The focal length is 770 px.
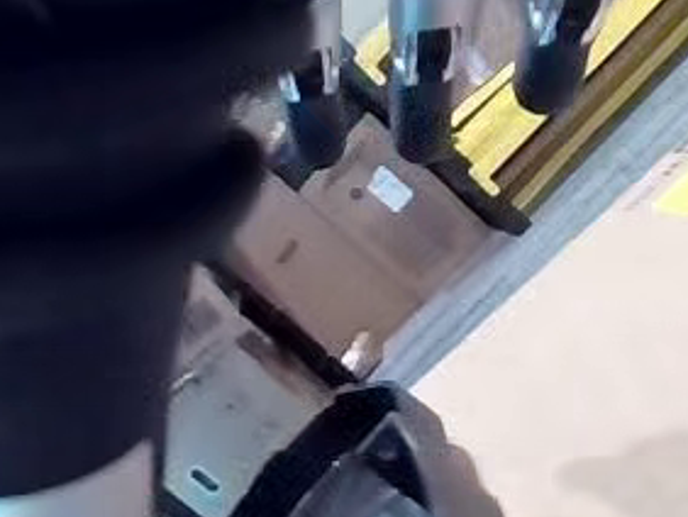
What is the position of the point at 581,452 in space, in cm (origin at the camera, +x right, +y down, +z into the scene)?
(6.4, 5.4, 22.3)

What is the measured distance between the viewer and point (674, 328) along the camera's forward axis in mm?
247

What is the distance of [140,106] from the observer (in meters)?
0.060

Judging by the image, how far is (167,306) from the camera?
7.4cm

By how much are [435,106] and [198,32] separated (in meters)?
0.107

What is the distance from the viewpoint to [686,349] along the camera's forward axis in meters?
0.234

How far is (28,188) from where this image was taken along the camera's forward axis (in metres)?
0.060

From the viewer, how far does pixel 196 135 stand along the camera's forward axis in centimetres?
6.5

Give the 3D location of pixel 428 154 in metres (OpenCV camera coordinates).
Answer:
(0.017, -0.021, 0.167)

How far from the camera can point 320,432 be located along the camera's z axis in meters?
0.239

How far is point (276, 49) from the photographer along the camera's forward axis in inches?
2.79

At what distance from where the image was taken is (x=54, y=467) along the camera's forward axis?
0.246 feet

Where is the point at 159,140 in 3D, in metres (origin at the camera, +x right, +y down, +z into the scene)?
(-0.015, -0.010, 0.063)

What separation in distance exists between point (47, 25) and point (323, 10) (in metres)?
0.092

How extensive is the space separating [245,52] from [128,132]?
0.013 m
